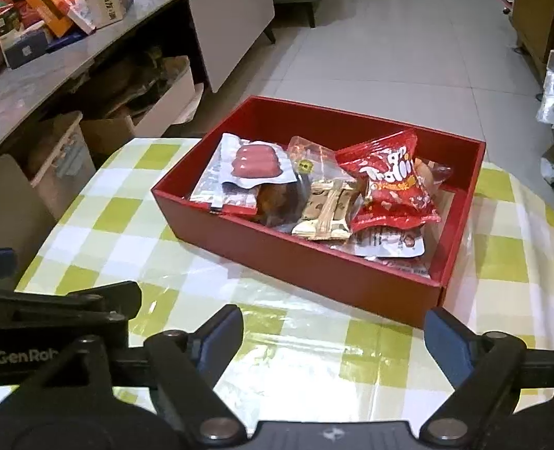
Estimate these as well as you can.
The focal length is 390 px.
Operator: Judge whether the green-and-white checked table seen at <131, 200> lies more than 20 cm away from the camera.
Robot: yes
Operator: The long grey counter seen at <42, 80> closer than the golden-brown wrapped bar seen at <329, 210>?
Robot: no
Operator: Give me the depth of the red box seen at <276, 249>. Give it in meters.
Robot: 0.308 m
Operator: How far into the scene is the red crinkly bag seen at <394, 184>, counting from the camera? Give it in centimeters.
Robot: 30.8 cm
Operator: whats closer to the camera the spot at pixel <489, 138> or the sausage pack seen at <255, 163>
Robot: the sausage pack seen at <255, 163>
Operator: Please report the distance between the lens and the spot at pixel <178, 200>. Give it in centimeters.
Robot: 34.1 cm
